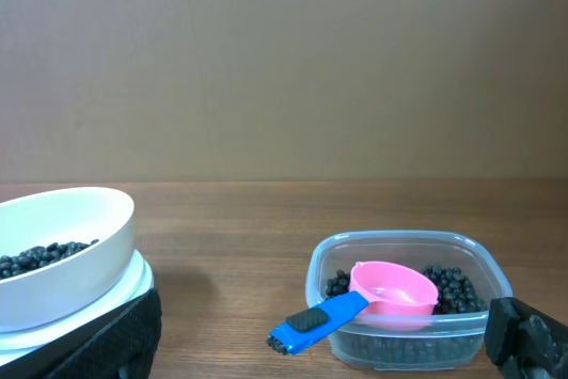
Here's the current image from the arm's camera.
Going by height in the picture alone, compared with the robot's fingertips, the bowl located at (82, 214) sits higher.
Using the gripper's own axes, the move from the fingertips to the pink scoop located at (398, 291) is 6.3 cm right, 15.2 cm down and 18.0 cm forward.
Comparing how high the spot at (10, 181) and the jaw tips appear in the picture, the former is higher.
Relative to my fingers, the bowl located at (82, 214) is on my left.
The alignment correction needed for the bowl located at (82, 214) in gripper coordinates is 28.4 cm left and 12.0 cm down.
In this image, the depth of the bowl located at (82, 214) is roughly 39.1 cm.
